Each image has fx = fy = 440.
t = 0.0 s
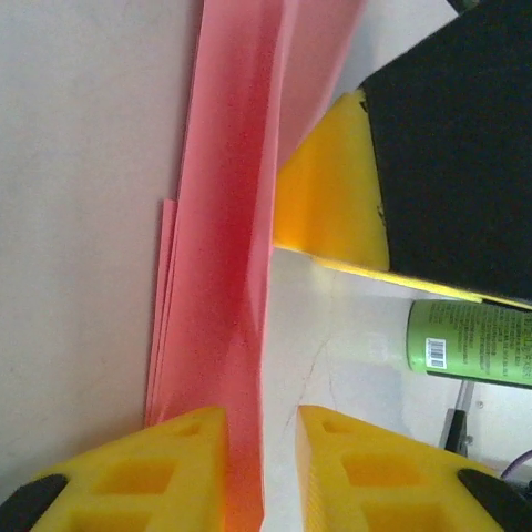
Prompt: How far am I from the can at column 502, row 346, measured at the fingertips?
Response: My estimate: 207 millimeters.

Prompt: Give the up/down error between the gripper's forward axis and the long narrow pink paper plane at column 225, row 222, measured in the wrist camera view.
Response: Target offset 35 millimeters up.

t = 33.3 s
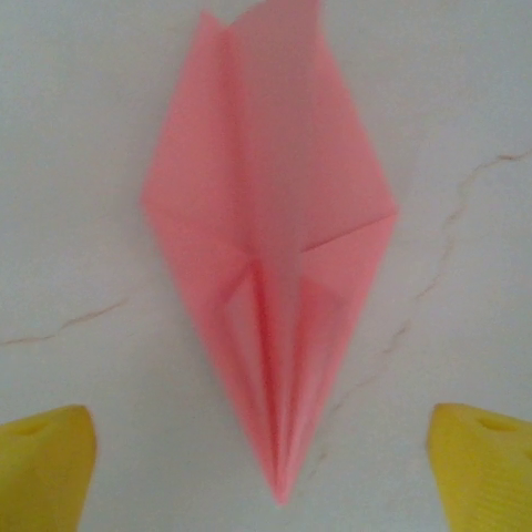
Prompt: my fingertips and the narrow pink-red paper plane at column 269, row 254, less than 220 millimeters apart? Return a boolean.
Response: True

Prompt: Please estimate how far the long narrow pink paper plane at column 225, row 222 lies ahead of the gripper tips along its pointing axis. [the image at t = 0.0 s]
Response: The long narrow pink paper plane at column 225, row 222 is 32 millimeters ahead.

